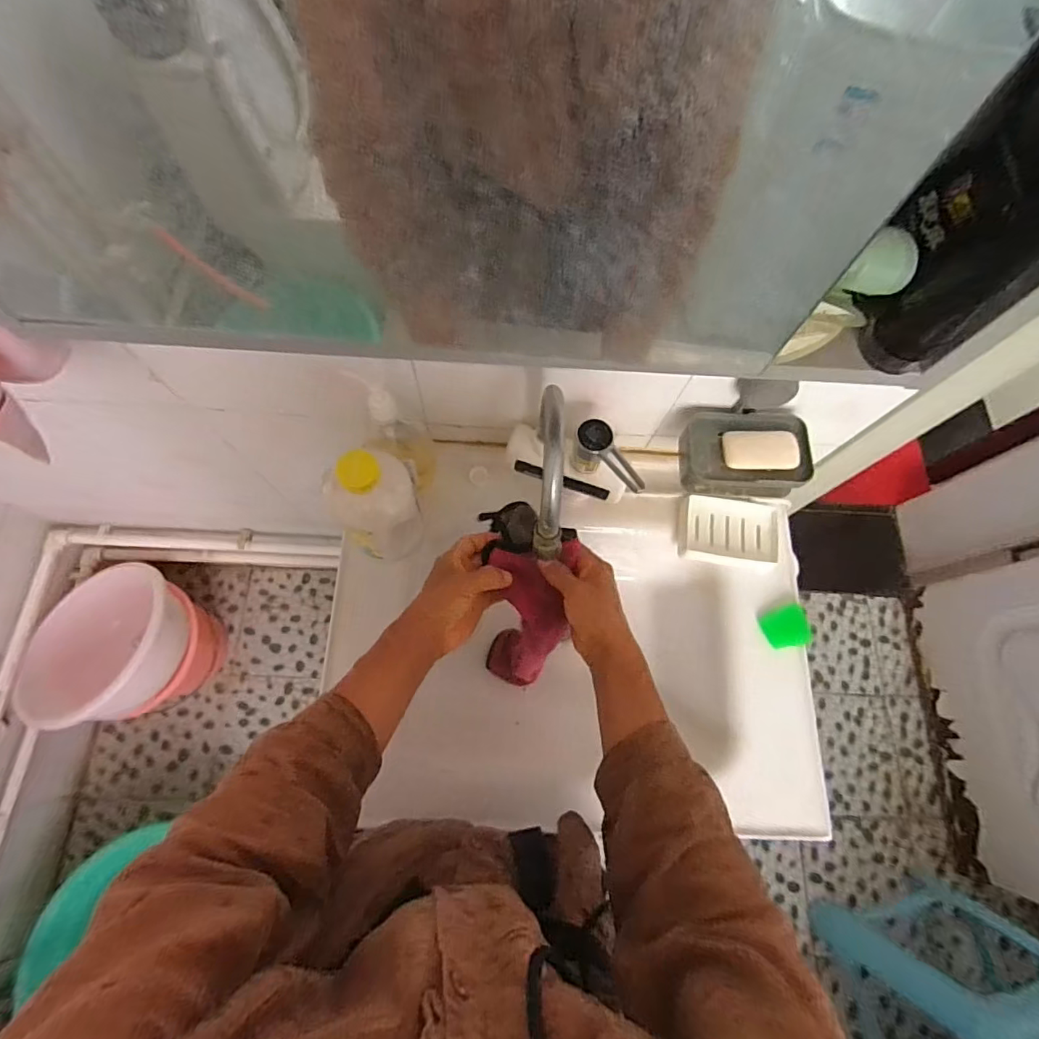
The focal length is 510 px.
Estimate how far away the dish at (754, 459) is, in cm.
59.9
